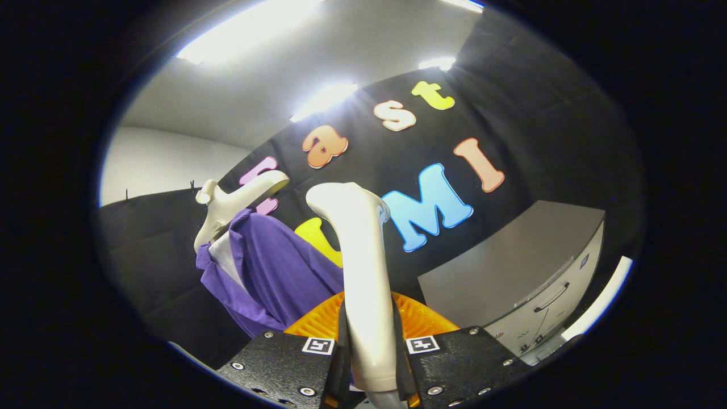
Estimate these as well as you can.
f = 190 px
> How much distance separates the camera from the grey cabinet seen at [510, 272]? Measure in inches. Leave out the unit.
12.3
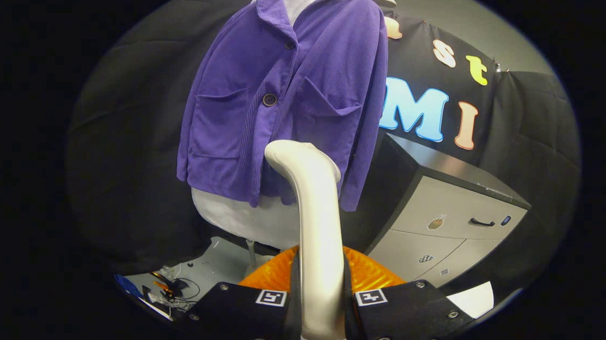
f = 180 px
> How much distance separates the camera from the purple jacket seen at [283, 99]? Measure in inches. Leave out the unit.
10.0
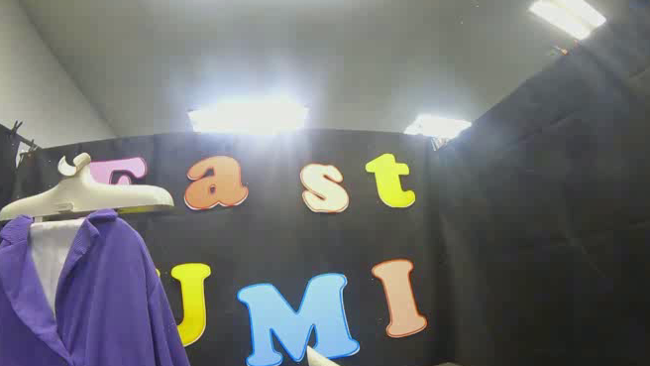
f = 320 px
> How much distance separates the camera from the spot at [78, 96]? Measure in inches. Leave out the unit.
87.6
